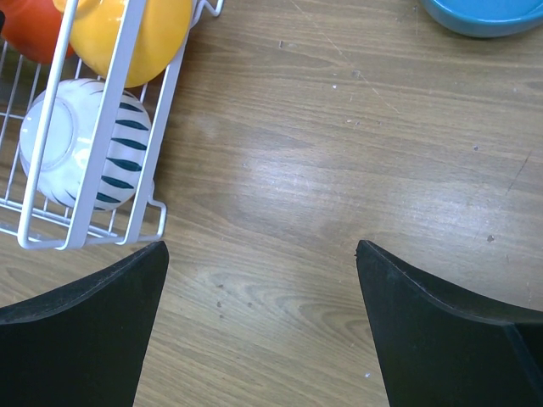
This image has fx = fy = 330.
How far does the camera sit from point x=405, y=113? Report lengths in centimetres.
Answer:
26.5 cm
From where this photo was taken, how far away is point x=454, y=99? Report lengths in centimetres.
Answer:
25.5 cm
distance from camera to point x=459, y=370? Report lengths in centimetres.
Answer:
6.7 cm
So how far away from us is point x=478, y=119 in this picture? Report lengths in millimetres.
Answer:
249 mm
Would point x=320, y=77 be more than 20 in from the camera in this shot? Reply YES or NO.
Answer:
NO
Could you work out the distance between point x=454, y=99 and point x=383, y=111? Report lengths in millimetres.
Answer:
52 mm
